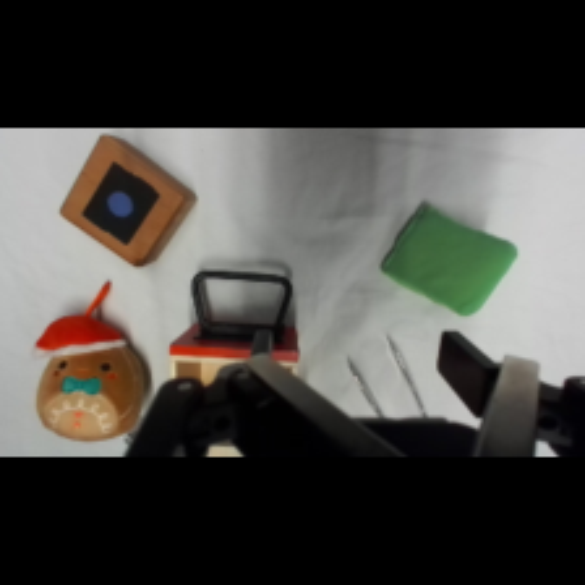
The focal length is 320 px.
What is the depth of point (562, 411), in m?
0.10
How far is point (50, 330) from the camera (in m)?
0.34
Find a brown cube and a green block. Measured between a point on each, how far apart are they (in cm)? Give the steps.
Brown cube: at (121, 197), depth ≈ 30.4 cm
Green block: at (458, 267), depth ≈ 31.3 cm
Difference across the image ≈ 33.5 cm
Depth difference = 31.3 - 30.4 = 0.9 cm
Distance = √(difference across the image² + depth difference²) = √(33.5² + 0.9²) = 33.5 cm
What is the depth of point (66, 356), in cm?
33.0
